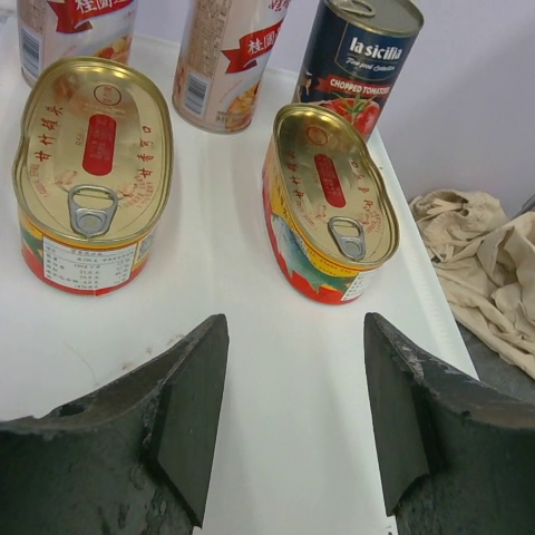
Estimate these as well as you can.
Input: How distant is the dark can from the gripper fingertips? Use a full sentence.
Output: The distance from the fingertips to the dark can is 0.220 meters.
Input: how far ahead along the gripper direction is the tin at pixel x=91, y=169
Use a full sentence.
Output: Along where the gripper points, the separation between its tips and the tin at pixel x=91, y=169 is 0.093 meters.
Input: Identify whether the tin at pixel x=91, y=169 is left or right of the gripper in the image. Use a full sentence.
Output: In the photo, the tin at pixel x=91, y=169 is found to the left of the gripper.
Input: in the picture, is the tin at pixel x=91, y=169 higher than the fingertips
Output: Yes.
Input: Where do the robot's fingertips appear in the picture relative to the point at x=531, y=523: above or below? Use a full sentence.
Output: The robot's fingertips appear above the point at x=531, y=523 in the picture.
